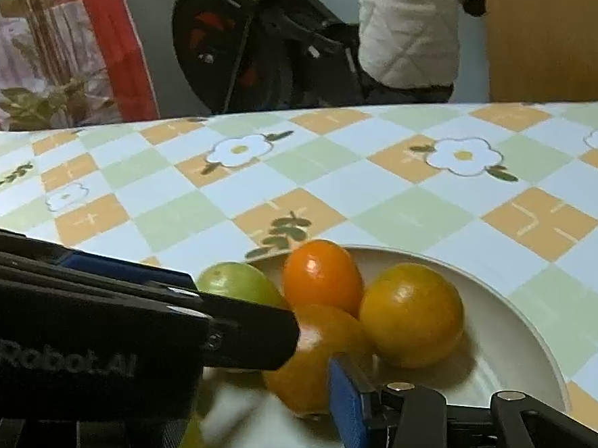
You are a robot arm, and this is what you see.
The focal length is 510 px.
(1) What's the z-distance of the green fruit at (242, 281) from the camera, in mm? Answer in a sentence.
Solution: The estimated depth of the green fruit at (242, 281) from the camera is 208 mm.
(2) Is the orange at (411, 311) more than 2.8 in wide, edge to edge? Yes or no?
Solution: No
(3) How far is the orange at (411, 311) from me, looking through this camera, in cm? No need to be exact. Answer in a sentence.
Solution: The estimated depth of the orange at (411, 311) from the camera is 18 cm.
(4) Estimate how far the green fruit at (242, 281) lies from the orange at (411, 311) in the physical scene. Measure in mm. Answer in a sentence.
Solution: The actual distance between the orange at (411, 311) and the green fruit at (242, 281) is close to 69 mm.
